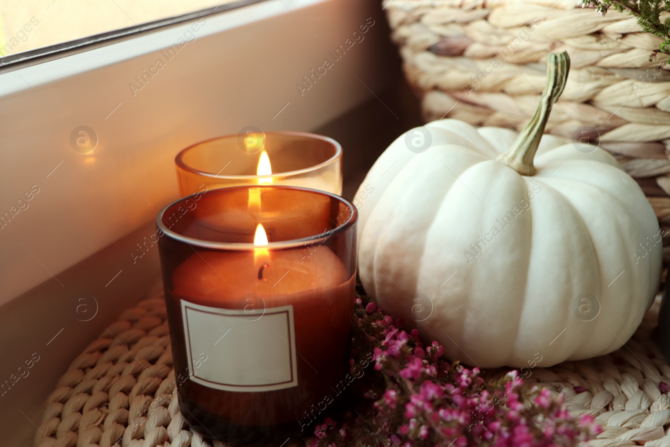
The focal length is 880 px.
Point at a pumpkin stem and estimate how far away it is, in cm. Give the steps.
Pixel: (539, 118)
Edge pixels: (516, 171), (565, 51)
Size in pixels = √((565 - 516)² + (171 - 51)²) = 130 px
Actual size ≈ 5.7 cm
Distance = focal length · actual size / size in pixels = 880 · 5.7 / 130 = 38.6 cm
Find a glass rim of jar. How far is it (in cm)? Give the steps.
Pixel: (251, 245)
Edge pixels: (158, 227), (357, 219)
Size in pixels = √((357 - 158)² + (227 - 219)²) = 199 px
Actual size ≈ 7.1 cm
Distance = focal length · actual size / size in pixels = 880 · 7.1 / 199 = 31.4 cm
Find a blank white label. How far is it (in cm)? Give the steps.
Pixel: (240, 348)
Edge pixels: (184, 334), (295, 361)
Size in pixels = √((295 - 184)² + (361 - 334)²) = 114 px
Actual size ≈ 4.2 cm
Distance = focal length · actual size / size in pixels = 880 · 4.2 / 114 = 32.4 cm
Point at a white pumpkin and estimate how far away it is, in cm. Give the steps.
Pixel: (507, 242)
Edge pixels: (354, 202), (657, 279)
Size in pixels = √((657 - 354)² + (279 - 202)²) = 313 px
Actual size ≈ 13.3 cm
Distance = focal length · actual size / size in pixels = 880 · 13.3 / 313 = 37.4 cm
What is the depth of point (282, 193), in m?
0.357
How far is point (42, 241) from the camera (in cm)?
35.2
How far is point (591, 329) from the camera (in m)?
0.372
